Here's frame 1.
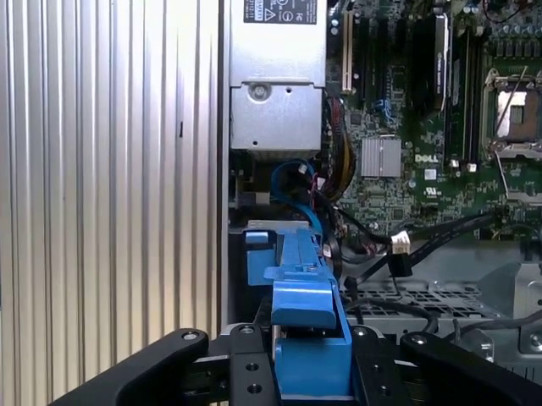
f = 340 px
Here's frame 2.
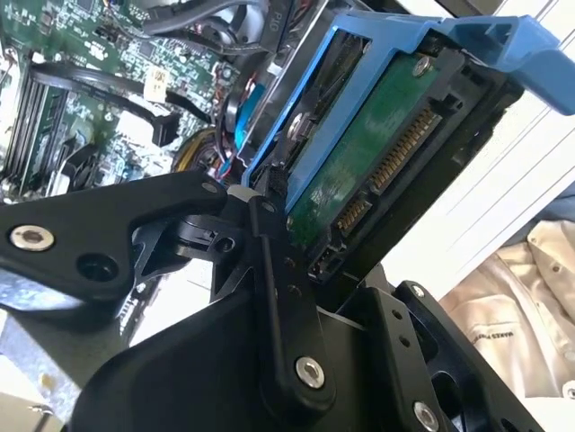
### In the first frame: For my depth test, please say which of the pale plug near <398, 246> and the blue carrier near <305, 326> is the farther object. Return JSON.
{"answer": "pale plug"}

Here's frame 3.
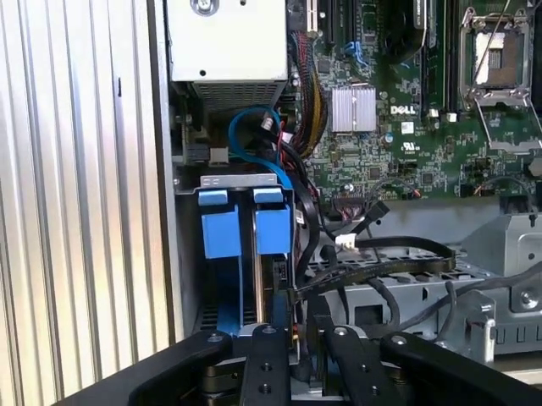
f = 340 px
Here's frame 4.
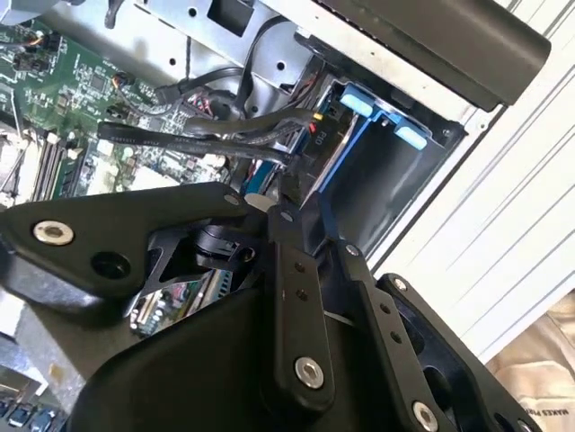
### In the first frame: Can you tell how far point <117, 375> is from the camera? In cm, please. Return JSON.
{"answer_cm": 8.6}

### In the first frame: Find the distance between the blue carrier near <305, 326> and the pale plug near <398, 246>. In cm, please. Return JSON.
{"answer_cm": 17.8}

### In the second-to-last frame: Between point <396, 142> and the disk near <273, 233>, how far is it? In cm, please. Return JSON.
{"answer_cm": 20.8}

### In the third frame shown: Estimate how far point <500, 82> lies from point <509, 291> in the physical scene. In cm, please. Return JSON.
{"answer_cm": 21.2}

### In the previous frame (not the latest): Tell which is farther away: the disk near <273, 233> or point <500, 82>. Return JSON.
{"answer": "point <500, 82>"}

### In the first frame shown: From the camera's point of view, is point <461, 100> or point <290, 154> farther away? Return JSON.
{"answer": "point <461, 100>"}

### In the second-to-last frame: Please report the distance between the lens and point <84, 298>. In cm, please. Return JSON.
{"answer_cm": 34.3}

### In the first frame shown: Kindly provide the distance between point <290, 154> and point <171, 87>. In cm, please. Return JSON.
{"answer_cm": 21.9}

